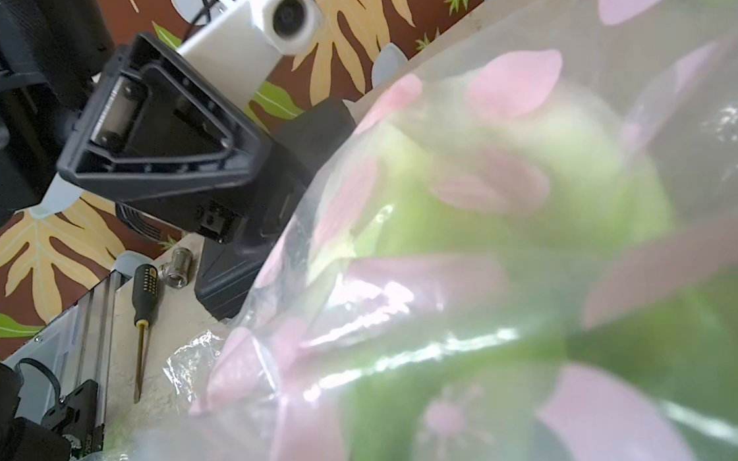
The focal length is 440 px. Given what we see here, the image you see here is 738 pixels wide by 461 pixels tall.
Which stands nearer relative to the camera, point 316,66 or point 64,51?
point 64,51

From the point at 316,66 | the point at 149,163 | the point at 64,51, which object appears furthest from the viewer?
the point at 316,66

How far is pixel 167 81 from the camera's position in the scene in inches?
7.28

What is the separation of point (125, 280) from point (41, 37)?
1.708ft

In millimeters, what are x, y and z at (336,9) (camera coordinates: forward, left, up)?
(642, 48, 298)

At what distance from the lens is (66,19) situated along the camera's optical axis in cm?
22.9

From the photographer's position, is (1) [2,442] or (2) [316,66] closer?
(1) [2,442]

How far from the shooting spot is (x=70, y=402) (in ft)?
1.586

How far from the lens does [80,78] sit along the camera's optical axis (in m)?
0.241

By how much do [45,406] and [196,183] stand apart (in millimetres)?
517

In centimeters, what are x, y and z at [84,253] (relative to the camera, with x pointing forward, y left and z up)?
(63.8, 41.9, -3.1)

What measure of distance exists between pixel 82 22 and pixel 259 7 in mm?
97

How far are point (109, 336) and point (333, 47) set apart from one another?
485mm

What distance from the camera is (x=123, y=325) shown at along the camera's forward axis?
55.8cm

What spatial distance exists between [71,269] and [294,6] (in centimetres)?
58.6

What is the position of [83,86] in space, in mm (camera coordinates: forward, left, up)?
(243, 159, 75)

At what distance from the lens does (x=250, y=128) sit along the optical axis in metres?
0.166

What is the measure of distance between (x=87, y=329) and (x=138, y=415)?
0.225 meters

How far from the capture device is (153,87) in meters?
0.185

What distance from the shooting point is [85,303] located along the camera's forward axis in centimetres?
64.6

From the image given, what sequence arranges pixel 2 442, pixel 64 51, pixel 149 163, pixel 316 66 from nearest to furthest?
pixel 149 163
pixel 64 51
pixel 2 442
pixel 316 66

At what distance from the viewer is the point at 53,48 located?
22.8cm
